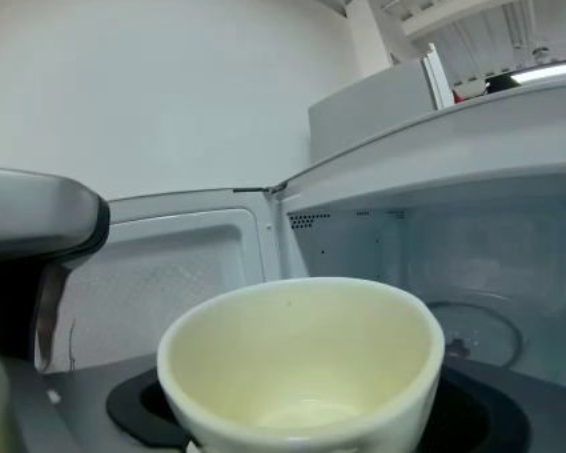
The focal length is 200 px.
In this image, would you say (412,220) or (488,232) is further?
(412,220)

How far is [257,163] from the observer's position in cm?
77.6

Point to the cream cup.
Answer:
[300, 351]

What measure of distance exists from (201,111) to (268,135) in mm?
269

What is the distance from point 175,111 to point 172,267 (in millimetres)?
701

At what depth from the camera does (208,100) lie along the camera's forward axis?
0.703 meters

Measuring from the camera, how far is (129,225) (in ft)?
0.509

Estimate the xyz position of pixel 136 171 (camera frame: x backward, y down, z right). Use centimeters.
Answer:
(-57.7, -18.4, -46.2)

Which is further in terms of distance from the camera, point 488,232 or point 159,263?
point 488,232

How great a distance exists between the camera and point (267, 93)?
82.1 cm

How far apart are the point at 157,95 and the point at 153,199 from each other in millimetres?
715

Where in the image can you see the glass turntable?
(476,331)

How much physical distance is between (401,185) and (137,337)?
0.811 ft

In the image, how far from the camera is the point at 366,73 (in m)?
1.151

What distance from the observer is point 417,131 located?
0.085 meters

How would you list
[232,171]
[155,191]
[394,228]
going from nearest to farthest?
[394,228] < [155,191] < [232,171]

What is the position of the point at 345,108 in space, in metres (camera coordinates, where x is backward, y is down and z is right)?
(-0.649, -0.420, 0.207)

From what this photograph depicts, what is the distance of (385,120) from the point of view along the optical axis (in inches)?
21.56

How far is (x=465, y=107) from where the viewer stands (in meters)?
0.062
